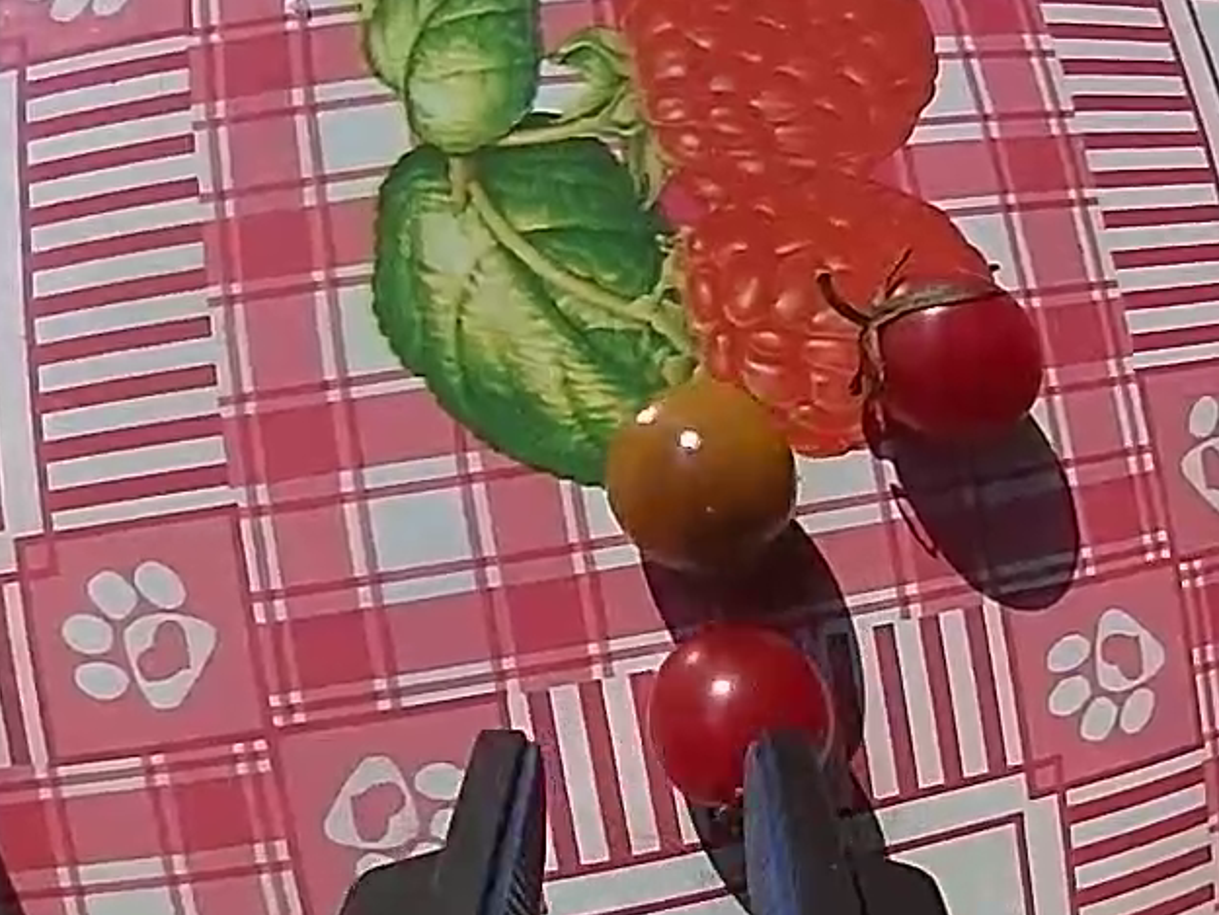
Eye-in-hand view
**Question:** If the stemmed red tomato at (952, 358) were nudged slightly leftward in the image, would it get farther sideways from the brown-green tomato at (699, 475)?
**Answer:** no

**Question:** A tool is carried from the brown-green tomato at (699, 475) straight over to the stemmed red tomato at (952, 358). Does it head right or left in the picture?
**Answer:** right

